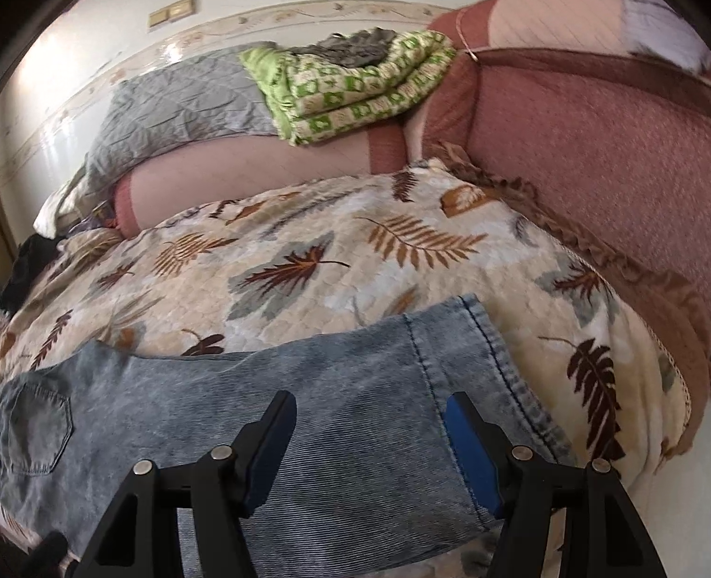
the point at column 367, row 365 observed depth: 195 millimetres.
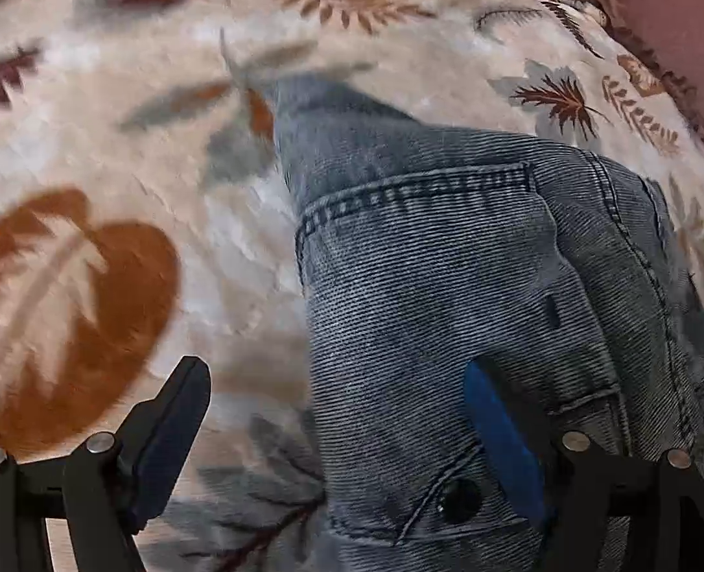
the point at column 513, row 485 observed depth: 76 millimetres.
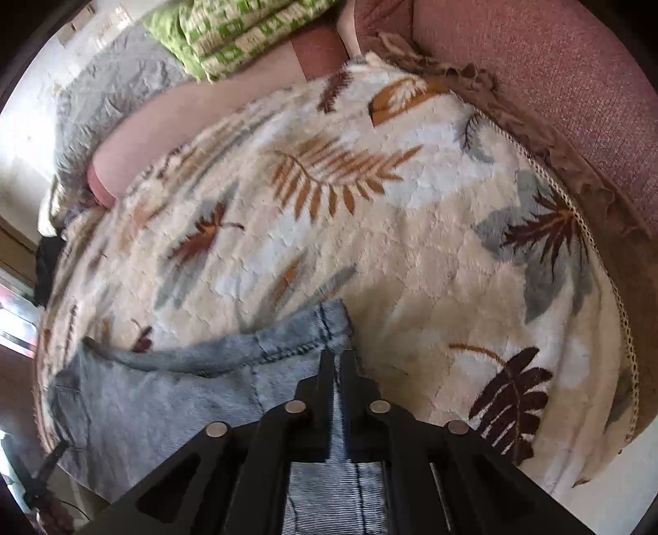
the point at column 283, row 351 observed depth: 158 millimetres.
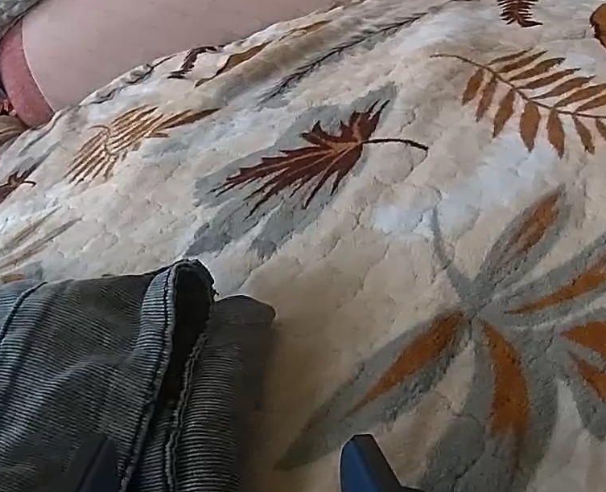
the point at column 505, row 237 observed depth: 199 millimetres.
